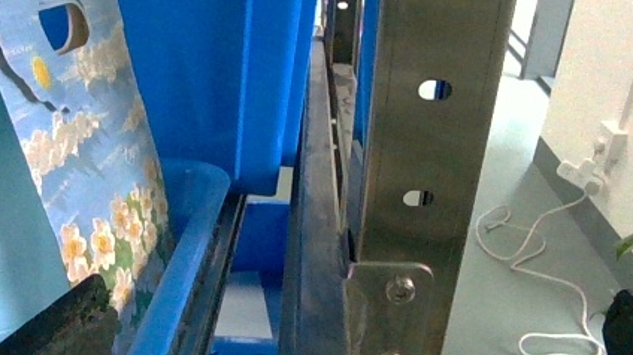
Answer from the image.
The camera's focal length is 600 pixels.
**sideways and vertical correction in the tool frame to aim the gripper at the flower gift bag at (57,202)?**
left 9 centimeters and down 4 centimeters

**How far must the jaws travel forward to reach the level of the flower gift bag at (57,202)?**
~9 centimeters

